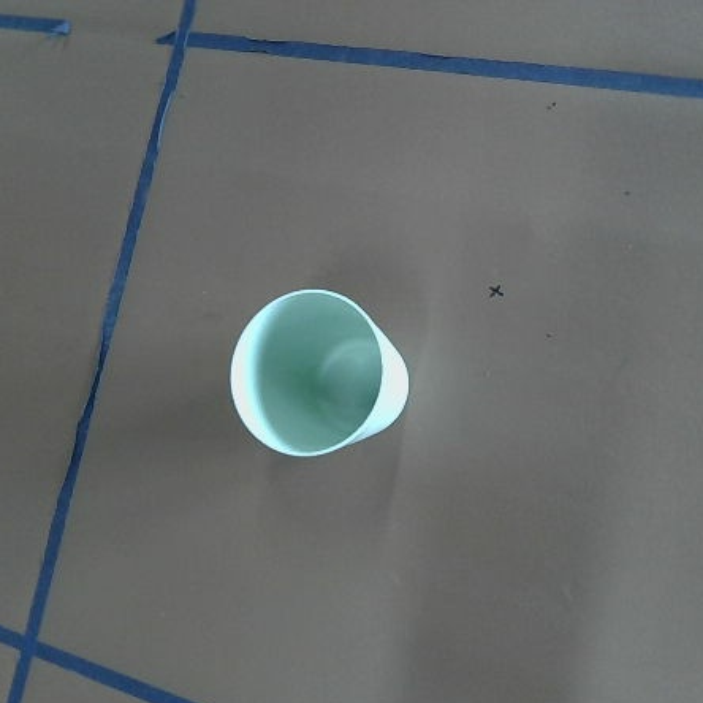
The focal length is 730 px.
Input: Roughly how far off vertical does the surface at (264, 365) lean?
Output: 2 degrees.
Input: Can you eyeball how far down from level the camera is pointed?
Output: 70 degrees.
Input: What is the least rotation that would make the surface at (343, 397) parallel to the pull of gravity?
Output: 86 degrees.
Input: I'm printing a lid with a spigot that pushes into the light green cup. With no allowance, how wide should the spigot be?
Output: 0.071 metres.
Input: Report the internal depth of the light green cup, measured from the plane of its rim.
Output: 0.080 metres.
